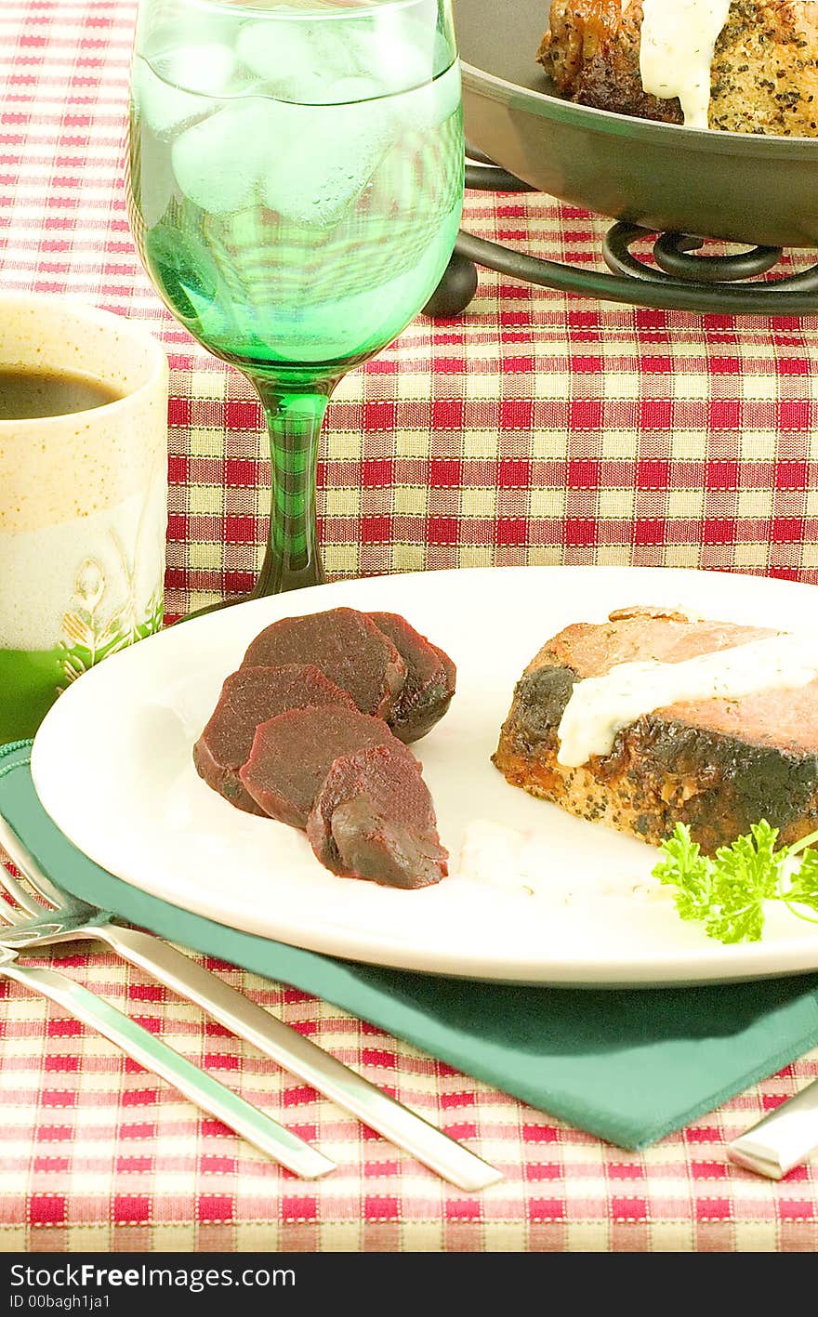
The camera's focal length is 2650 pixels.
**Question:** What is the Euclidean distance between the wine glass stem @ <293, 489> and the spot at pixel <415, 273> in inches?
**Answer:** They're about 3.4 inches apart.

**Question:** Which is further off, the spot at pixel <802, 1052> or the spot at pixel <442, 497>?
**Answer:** The spot at pixel <442, 497>, I'd say.

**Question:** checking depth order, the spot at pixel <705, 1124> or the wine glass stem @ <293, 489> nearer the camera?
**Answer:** Going with the spot at pixel <705, 1124>.

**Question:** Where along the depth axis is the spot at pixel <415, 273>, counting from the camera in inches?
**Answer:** Depth: 29.5 inches.

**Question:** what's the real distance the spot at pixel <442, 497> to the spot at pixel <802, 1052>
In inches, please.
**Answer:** ~10.9 inches

